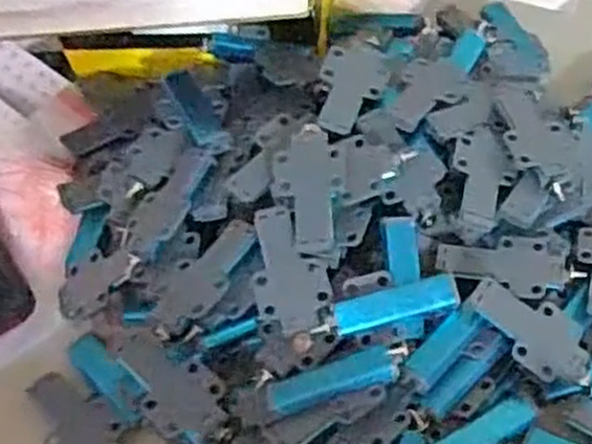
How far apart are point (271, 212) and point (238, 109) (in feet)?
0.33

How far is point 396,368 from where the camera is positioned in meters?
0.46

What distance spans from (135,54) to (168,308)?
256 mm

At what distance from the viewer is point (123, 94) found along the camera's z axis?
64.0 cm

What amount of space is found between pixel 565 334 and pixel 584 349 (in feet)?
0.06

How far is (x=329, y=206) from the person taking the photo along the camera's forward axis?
48.8 centimetres

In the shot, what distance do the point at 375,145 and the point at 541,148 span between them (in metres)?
0.11

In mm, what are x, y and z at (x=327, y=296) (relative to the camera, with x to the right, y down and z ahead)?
(19, 44, 476)

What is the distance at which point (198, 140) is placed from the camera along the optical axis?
1.788 feet

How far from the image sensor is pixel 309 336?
0.47m

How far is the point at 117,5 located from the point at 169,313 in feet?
0.65

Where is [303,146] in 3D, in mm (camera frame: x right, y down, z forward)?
(6, -45, 511)

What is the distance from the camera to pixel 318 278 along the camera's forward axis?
48.0 centimetres

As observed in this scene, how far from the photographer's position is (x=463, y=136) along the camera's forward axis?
519 mm

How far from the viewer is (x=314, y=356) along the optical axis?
0.48m

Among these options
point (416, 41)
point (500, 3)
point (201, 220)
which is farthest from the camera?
point (500, 3)

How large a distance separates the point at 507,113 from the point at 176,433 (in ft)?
0.93

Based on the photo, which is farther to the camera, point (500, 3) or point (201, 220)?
point (500, 3)

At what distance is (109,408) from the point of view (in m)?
0.49

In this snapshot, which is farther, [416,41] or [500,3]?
[500,3]

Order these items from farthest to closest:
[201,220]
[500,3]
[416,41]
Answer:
[500,3], [416,41], [201,220]

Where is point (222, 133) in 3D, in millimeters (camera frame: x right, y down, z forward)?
(-45, -55, 547)
